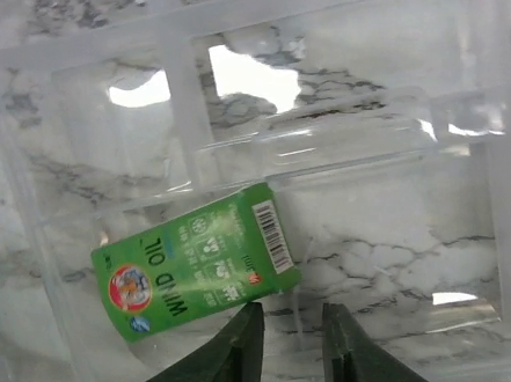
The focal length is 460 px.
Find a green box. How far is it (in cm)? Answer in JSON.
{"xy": [220, 257], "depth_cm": 13.9}
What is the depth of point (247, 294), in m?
0.141
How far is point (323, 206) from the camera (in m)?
0.156
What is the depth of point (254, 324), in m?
0.126
